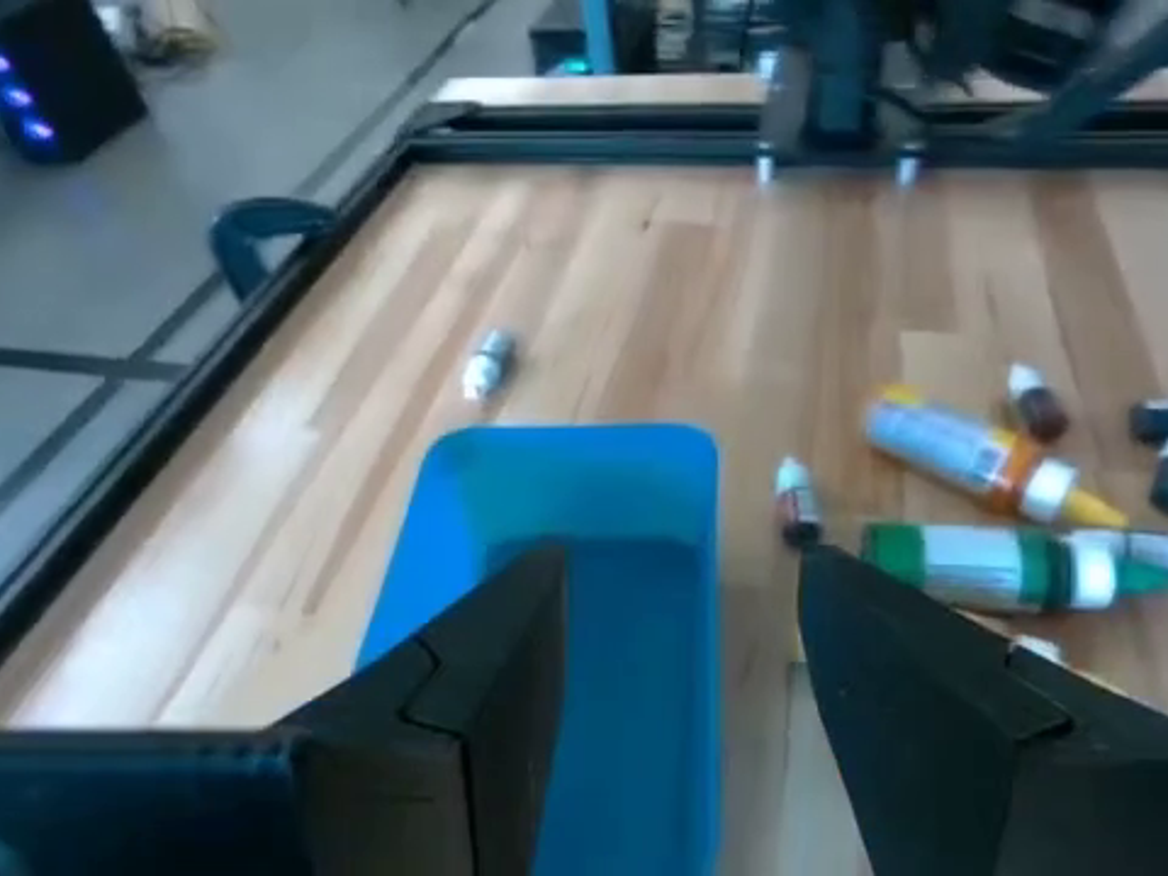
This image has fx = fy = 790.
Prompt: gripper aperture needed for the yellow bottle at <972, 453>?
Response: 1.3 in

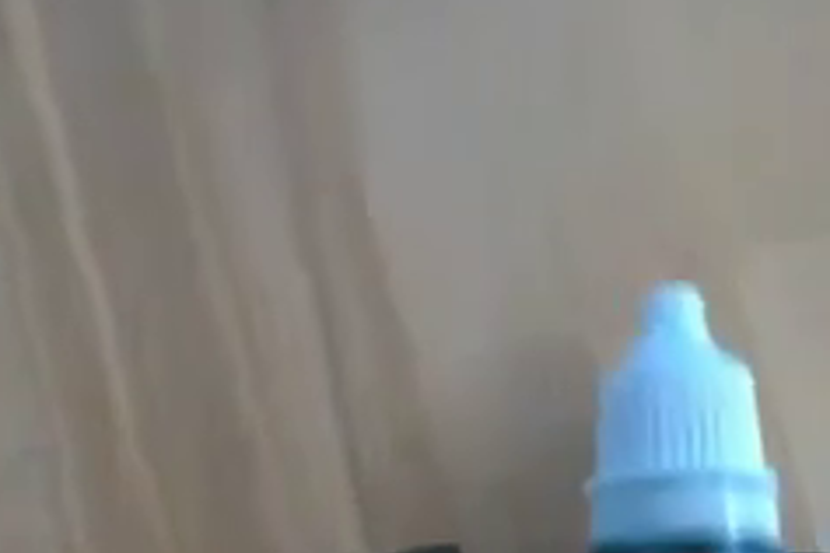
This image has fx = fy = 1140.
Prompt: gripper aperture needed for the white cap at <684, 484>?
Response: 0.5 in

